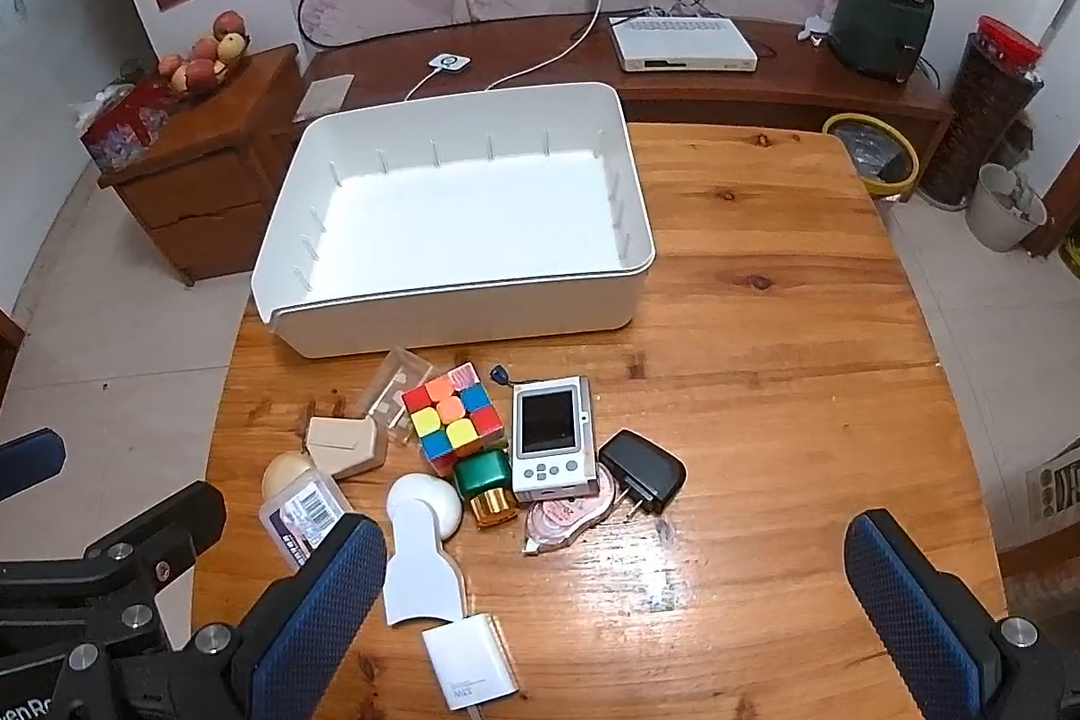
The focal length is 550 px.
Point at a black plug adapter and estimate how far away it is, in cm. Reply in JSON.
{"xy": [643, 468], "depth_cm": 36.1}
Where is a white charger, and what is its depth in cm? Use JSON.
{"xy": [469, 665], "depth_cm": 28.9}
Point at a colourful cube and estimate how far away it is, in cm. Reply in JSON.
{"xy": [451, 412], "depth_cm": 34.3}
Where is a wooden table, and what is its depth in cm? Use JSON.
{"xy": [788, 370], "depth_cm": 43.2}
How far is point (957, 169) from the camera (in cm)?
134.1
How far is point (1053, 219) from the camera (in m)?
1.283
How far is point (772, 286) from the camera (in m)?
0.474
